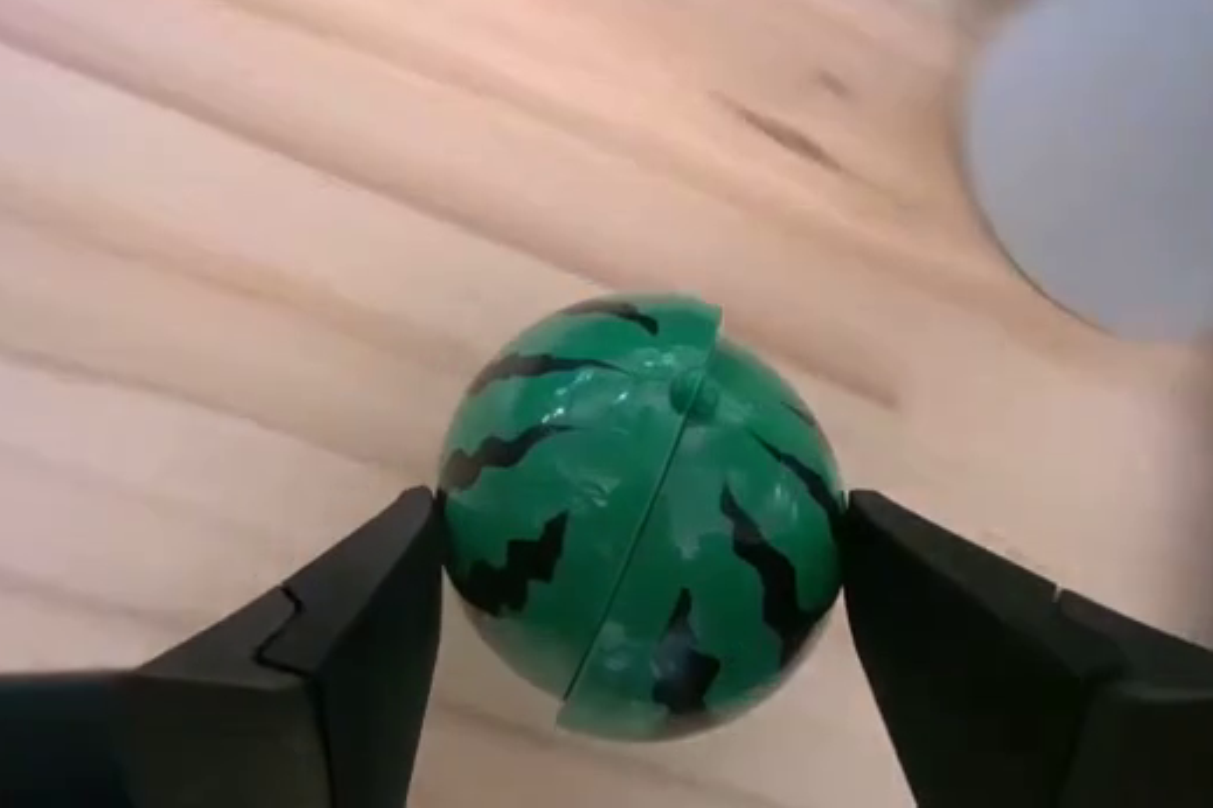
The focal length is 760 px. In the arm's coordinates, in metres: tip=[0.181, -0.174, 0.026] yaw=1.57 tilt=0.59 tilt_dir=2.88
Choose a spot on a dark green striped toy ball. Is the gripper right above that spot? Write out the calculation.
Dark green striped toy ball: at (643, 496)
Where the gripper would land: (661, 523)
Gap right in the image ≈ -0.007 m
Gap up in the image ≈ 0.002 m
Image right, in the arm's axes = (cos(yaw), sin(yaw)) = (cos(1.57), sin(1.57)) = (0.001, 1.000)
Image up, in the arm's axes = (-sin(yaw), cos(yaw)) = (-1.000, 0.001)
Move = gap right × image right + gap up × image up = -0.007 × (0.001, 1.000) + 0.002 × (-1.000, 0.001) = (-0.002, -0.007) m
New position = tip + move = (0.181, -0.174) + (-0.002, -0.007) = (0.179, -0.181) m
Distance to move = √((-0.002)² + (-0.007)²) = 0.007 m
Lined up (within 0.02 m)? 0.007 < 0.02, so yes
